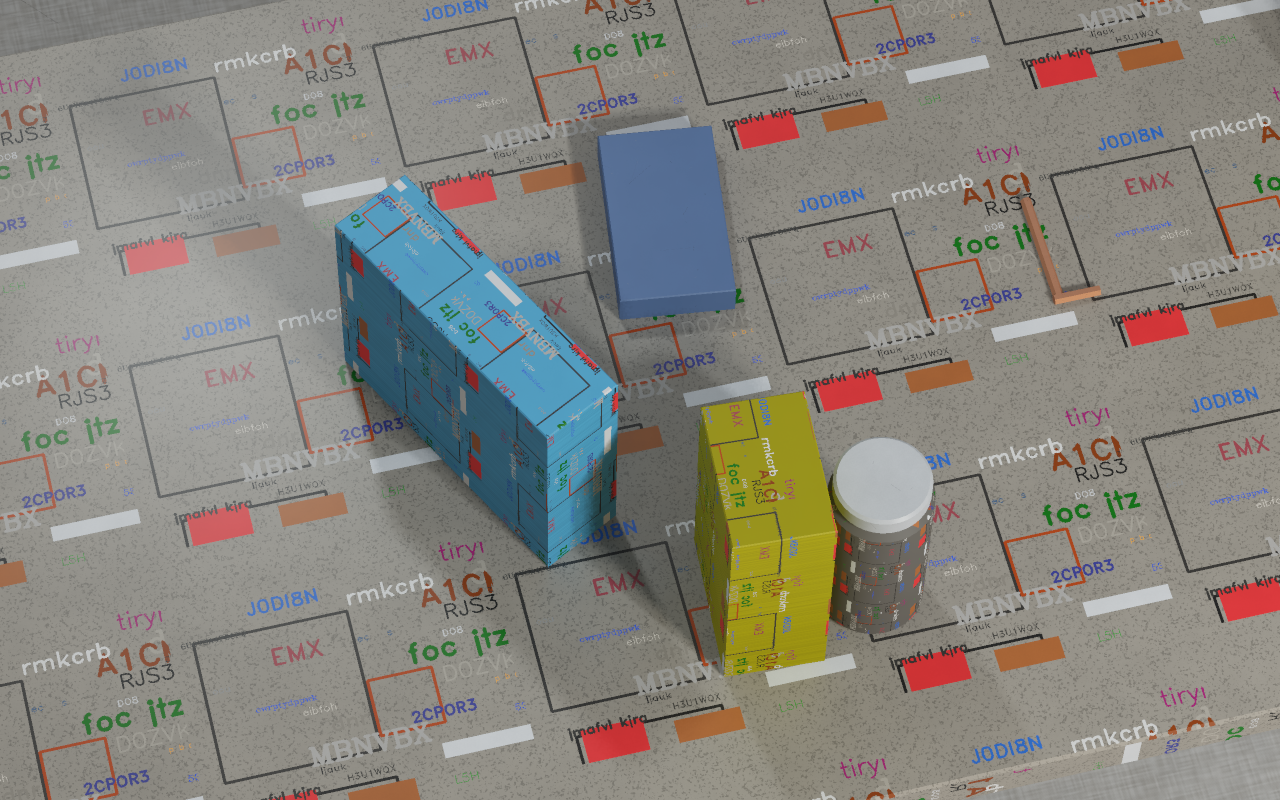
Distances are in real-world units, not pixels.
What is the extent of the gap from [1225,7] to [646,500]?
1.792ft

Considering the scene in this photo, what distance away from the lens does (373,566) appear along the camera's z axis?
119.45 inches

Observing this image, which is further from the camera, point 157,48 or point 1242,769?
point 1242,769

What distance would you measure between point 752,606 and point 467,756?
8.02 inches

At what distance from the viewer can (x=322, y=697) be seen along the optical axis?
2.988 m

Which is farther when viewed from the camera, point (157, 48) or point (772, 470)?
point (157, 48)

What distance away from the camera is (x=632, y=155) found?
3.161m

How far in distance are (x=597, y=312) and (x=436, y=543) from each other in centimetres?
19.8

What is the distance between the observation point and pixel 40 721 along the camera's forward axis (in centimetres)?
297.7

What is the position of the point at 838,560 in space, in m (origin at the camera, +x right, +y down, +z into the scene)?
(0.121, 0.098, 2.947)

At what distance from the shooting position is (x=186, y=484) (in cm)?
306.2

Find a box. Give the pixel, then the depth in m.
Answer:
(764, 533), 2.856 m

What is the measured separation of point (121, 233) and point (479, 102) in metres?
0.254

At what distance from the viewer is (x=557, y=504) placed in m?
2.974

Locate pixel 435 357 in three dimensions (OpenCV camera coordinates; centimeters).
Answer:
(-12.6, -2.6, 296.4)

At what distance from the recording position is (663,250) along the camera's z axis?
312.5cm

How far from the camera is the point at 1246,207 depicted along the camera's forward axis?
317.6 cm

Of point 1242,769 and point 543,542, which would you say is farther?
point 1242,769
